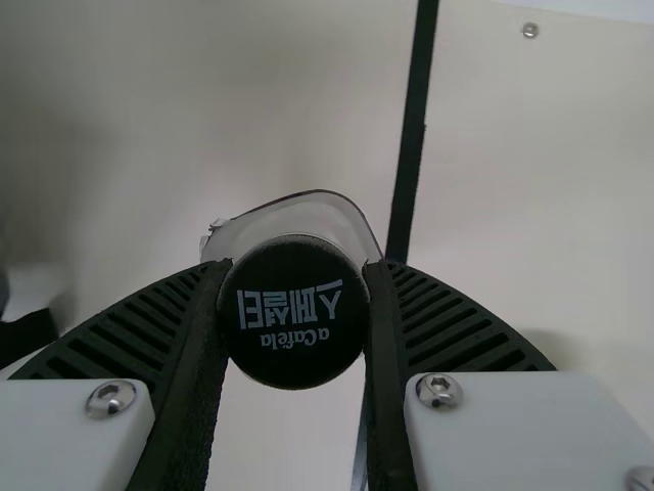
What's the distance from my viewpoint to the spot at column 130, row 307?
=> 9.3 centimetres
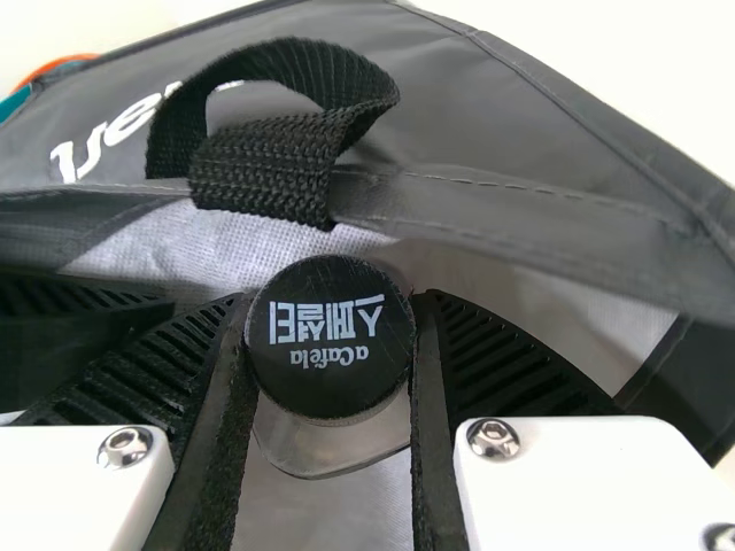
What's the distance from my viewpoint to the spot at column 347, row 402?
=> 9.3 centimetres
